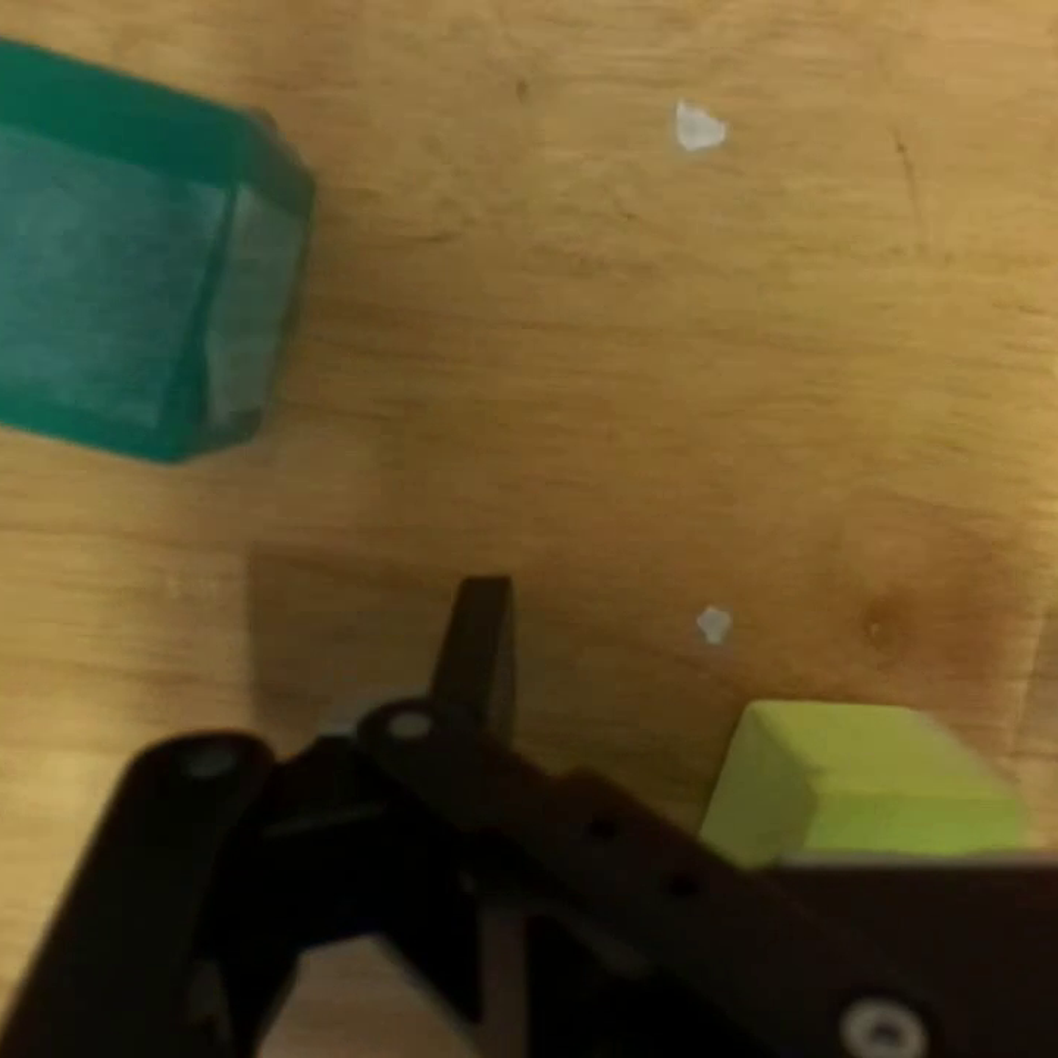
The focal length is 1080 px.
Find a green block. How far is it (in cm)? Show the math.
Pixel: (96, 265)
Endpoints: (63, 440), (158, 84)
Apparent span = √((158 − 63)² + (440 − 84)²) = 368 px
Physical span ≈ 3.9 cm
Distance = focal length × physical span / apparent span = 1080 × 3.9 / 368 = 11.4 cm
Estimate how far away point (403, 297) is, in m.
0.156
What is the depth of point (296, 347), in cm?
15.5
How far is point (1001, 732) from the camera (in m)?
0.176
